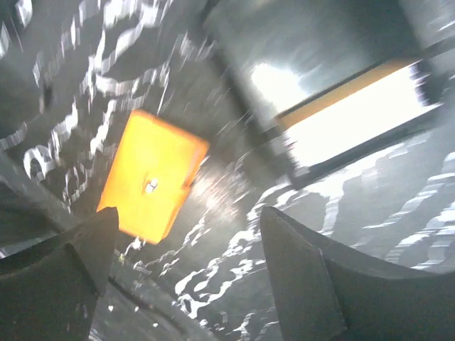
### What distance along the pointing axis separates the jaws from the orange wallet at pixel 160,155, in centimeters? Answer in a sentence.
In the gripper's forward direction, the gap from the tips to the orange wallet at pixel 160,155 measures 11.6 centimeters.

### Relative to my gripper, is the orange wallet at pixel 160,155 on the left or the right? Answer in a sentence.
Relative to my fingers, the orange wallet at pixel 160,155 is on my left.

